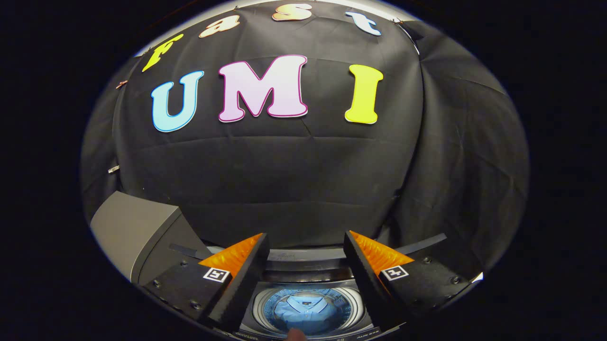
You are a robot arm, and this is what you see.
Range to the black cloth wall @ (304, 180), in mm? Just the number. 626
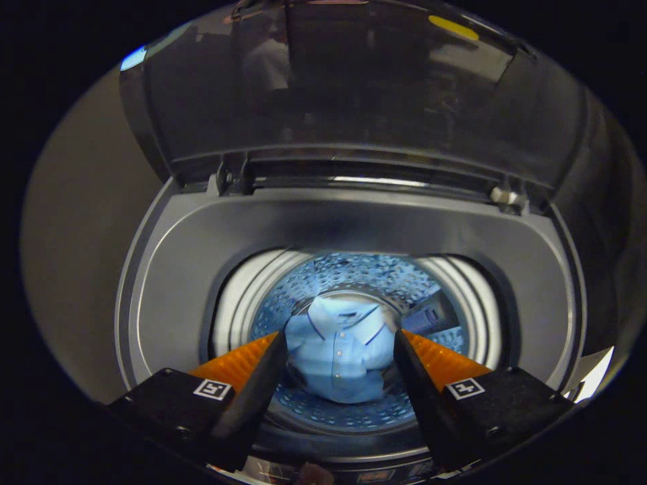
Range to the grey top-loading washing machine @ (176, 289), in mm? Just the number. 148
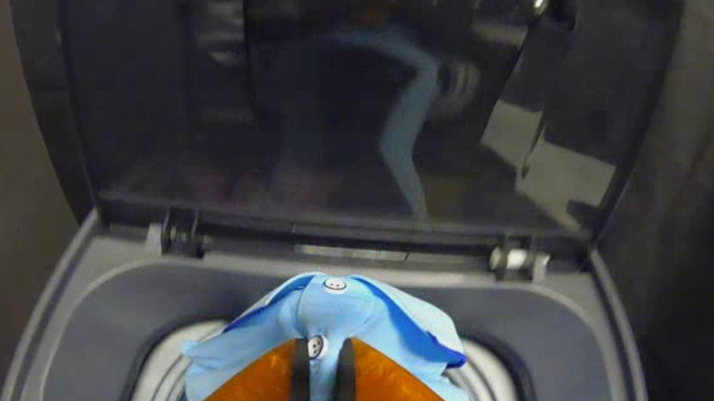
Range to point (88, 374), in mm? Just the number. 197
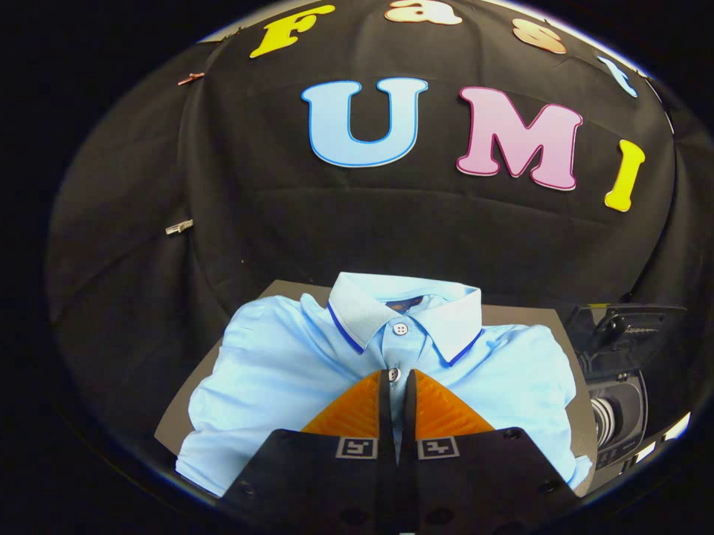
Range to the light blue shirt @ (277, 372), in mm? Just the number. 159
